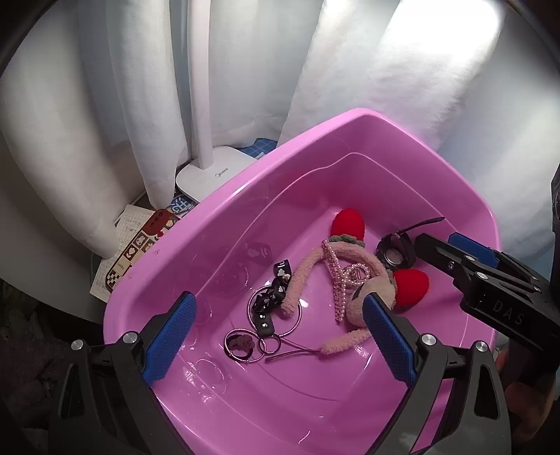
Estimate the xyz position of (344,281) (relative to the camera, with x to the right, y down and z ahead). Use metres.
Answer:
(0.088, 0.065, 0.281)

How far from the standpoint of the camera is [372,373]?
234mm

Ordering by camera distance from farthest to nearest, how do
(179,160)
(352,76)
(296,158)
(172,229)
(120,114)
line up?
(179,160) → (352,76) → (120,114) → (296,158) → (172,229)

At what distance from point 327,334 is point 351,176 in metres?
0.233

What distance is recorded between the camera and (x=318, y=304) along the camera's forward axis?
28.9cm

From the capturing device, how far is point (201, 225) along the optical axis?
0.387ft

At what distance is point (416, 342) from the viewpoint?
6.4 cm

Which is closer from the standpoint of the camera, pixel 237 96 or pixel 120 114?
pixel 120 114

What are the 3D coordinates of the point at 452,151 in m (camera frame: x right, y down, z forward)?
(0.266, -0.129, 0.233)

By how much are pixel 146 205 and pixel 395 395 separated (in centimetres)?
46.1

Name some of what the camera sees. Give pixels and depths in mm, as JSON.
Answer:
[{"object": "pearl hair clip", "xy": [345, 277], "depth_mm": 282}, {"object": "pink plastic tub", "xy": [217, 203], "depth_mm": 125}, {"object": "black strap", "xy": [270, 301], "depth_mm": 260}, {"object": "fuzzy pink headband", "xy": [305, 277], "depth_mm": 283}]

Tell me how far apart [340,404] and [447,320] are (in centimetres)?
17.6

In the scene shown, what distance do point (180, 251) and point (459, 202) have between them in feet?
1.055

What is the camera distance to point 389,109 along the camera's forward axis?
21.8cm

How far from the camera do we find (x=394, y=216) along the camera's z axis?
11.95 inches

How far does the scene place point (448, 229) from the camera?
0.805ft

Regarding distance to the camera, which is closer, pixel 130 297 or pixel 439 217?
pixel 130 297

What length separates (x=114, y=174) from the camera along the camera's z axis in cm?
26.2
